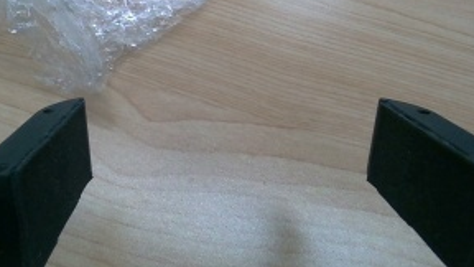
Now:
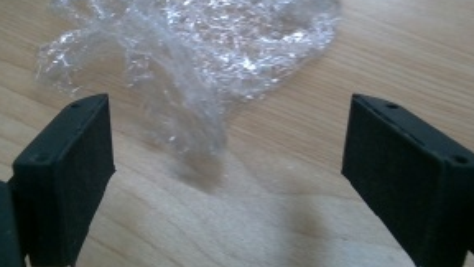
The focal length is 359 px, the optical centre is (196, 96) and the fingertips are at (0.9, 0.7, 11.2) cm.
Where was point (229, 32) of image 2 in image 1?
out of view
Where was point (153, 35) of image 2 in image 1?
out of view
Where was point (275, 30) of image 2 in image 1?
out of view
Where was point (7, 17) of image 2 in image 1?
out of view
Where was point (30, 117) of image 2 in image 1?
out of view
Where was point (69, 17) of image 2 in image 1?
out of view
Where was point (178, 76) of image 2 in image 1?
[69, 32]
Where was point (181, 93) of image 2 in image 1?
[71, 46]
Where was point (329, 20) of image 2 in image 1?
out of view
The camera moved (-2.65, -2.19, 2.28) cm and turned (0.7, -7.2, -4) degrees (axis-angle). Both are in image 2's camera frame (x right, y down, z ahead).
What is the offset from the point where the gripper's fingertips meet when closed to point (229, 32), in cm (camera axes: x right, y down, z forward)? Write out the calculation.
Match in image 1: out of view, so can't triangulate
Estimated depth ≈ 15.2 cm
Right of the camera = (x - centre x) * depth / focal length = (229 - 196) * 15.2 / 359 = 1.4 cm
Down from the camera = (y - centre y) * depth / focal length = (32 - 96) * 15.2 / 359 = -2.7 cm
From the fingertips = (right, down, depth) - fingertips = (1.4, -2.7, 15.2) - (0.9, 0.7, 11.2) = (0.5, -3.4, 4.0) cm
Between the fingers? no
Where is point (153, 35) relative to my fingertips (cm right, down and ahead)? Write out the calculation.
Match in image 1: out of view, so can't triangulate
Estimated depth ≈ 12.2 cm
Right of the camera = (x - centre x) * depth / focal length = (153 - 196) * 12.2 / 359 = -1.5 cm
Down from the camera = (y - centre y) * depth / focal length = (35 - 96) * 12.2 / 359 = -2.1 cm
From the fingertips = (right, down, depth) - fingertips = (-1.5, -2.1, 12.2) - (0.9, 0.7, 11.2) = (-2.4, -2.8, 1.0) cm
Between the fingers? no
